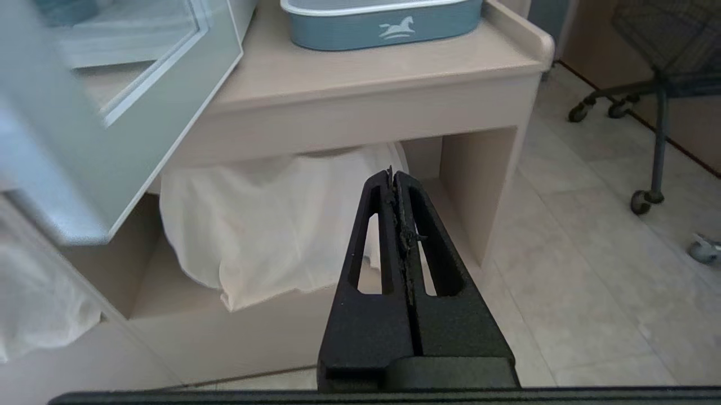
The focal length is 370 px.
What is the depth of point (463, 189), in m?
0.887
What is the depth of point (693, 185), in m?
1.552
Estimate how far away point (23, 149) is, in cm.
22.4
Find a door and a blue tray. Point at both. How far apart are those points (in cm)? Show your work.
Door: pixel (112, 106), depth ≈ 28.7 cm
Blue tray: pixel (382, 23), depth ≈ 56.3 cm
Gap across the image ≈ 30.5 cm
Depth gap = 56.3 - 28.7 = 27.6 cm
Distance = √(gap across the image² + depth gap²) = √(30.5² + 27.6²) = 41.1 cm
